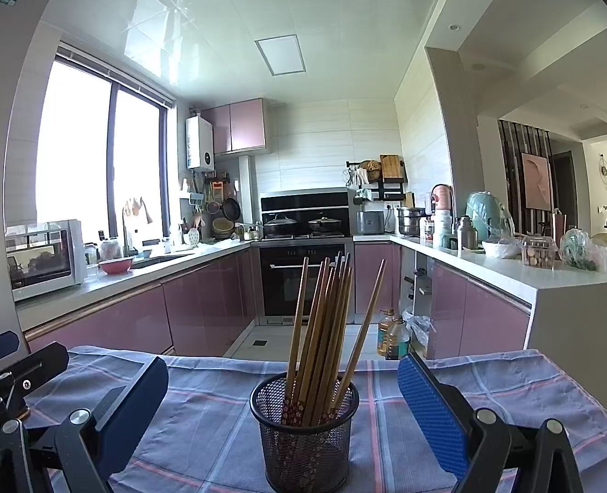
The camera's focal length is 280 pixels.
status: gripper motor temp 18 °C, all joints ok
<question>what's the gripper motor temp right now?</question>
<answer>18 °C</answer>
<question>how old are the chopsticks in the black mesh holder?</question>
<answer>Can't tell their age from a photo.</answer>
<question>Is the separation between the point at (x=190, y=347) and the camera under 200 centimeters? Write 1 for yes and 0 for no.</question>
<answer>1</answer>
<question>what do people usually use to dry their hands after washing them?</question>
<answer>a towel</answer>
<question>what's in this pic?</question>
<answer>A kitchen with purple cabinets and white counters, seen over a table with a blue plaid cloth and a black mesh holder of chopsticks, with gripper jaws on both sides.</answer>
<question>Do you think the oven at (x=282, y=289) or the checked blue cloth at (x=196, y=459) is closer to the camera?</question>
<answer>The checked blue cloth.</answer>
